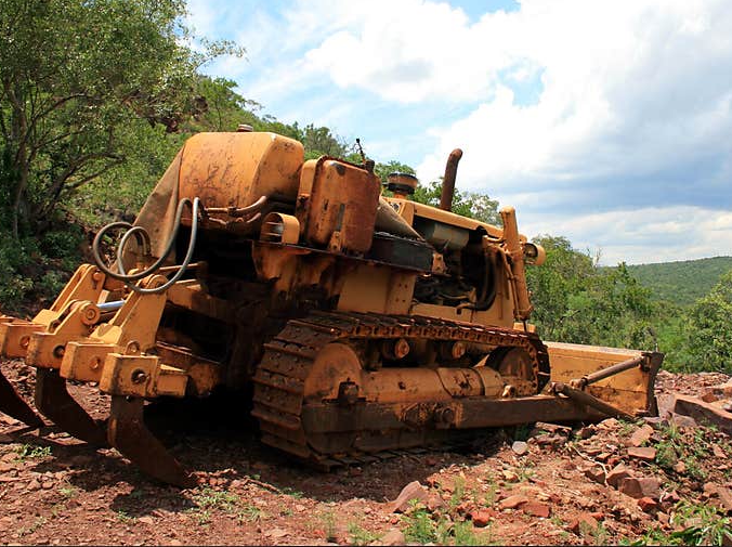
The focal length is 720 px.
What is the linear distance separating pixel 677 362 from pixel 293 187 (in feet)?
52.0

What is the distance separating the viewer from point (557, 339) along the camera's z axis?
18.2m

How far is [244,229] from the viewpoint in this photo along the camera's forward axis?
16.7ft

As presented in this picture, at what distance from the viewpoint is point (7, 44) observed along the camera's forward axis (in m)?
9.24

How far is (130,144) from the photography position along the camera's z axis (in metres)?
11.2

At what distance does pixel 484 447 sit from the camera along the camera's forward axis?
654 cm

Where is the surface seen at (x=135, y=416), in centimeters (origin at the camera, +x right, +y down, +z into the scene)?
(-135, 84, 429)

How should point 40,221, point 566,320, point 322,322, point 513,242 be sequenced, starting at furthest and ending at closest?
point 566,320 → point 40,221 → point 513,242 → point 322,322

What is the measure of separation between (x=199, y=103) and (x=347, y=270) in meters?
20.0

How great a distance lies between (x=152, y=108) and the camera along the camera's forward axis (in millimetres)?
11464

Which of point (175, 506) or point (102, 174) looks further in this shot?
point (102, 174)

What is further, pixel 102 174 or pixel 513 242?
pixel 102 174

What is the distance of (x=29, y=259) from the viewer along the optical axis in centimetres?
966

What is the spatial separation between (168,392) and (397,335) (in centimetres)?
194

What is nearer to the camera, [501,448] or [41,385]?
[41,385]

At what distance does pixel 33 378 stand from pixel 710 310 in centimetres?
1769

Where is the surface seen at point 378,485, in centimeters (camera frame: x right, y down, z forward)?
(9, 151, 516)

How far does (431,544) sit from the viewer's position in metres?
3.80

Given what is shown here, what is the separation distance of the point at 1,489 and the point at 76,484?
1.34ft

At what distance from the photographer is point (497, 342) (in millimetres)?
6823

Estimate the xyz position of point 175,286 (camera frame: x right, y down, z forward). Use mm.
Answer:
(-1298, 89, 4991)

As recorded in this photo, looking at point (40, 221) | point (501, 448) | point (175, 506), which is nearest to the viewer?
point (175, 506)

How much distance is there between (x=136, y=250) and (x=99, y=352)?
1.45m
